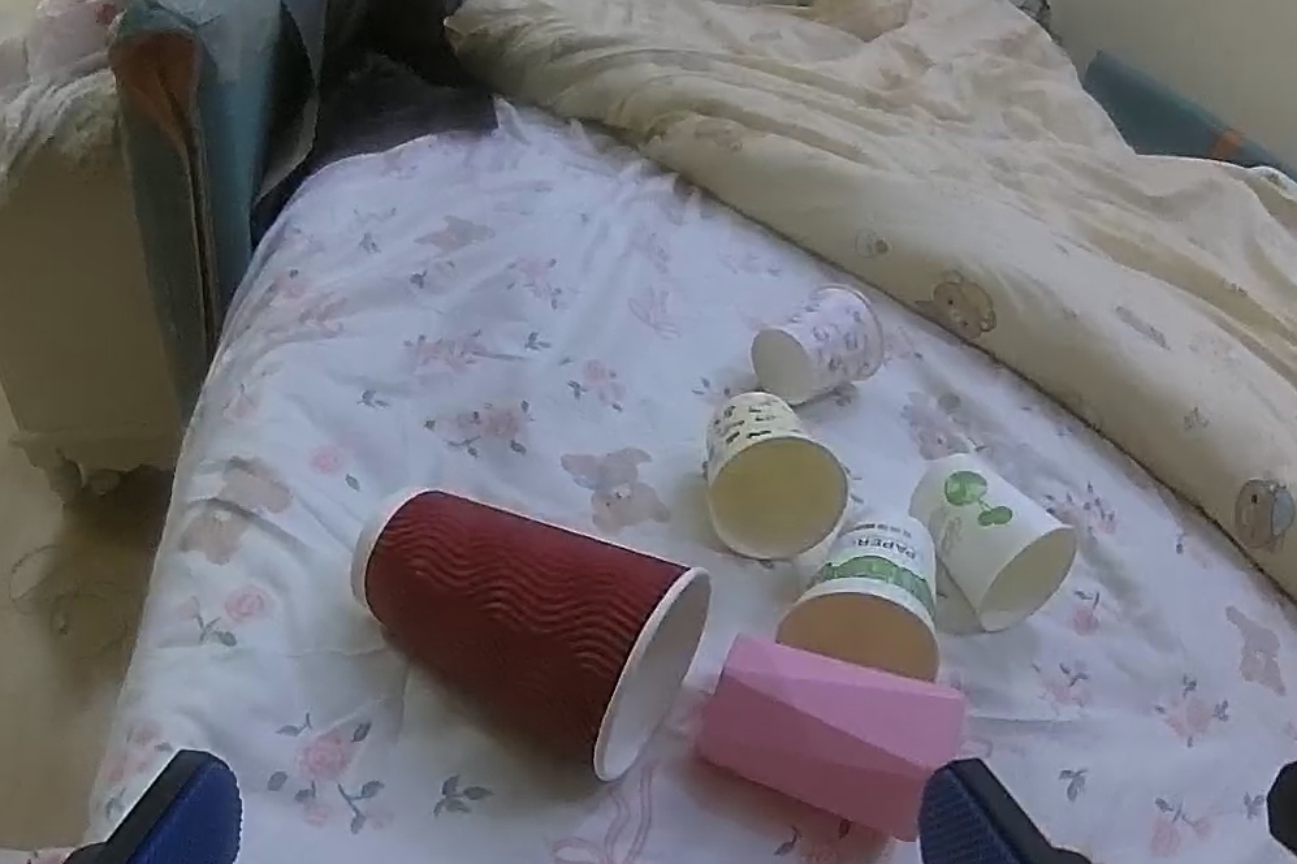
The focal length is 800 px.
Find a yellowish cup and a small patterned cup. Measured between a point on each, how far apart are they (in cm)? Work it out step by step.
Yellowish cup: pixel (768, 479), depth: about 37.6 cm
Small patterned cup: pixel (820, 345), depth: about 47.4 cm
Difference in the image plane: about 10.9 cm
Depth difference = 47.4 - 37.6 = 9.8 cm
Total distance = sqrt(difference in the image plane^2 + depth difference^2) = sqrt(10.9^2 + 9.8^2) = 14.7 cm
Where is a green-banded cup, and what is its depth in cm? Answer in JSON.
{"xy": [872, 590], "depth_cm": 30.8}
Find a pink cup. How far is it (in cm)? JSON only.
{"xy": [826, 739], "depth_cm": 27.8}
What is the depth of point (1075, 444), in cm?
49.3
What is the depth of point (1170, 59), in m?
1.04
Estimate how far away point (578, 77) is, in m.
0.83
